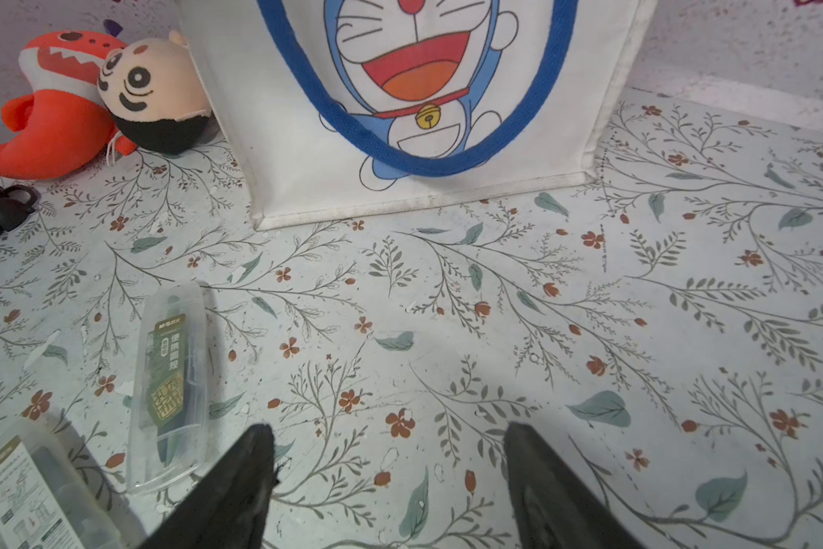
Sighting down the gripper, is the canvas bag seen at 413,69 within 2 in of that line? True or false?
false
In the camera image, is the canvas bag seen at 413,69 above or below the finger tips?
above
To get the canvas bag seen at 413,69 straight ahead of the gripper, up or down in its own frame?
up
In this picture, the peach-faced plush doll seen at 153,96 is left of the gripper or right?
left
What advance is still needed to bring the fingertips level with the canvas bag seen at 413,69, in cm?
21.1 cm
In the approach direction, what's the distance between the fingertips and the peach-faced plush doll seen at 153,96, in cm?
31.5 cm
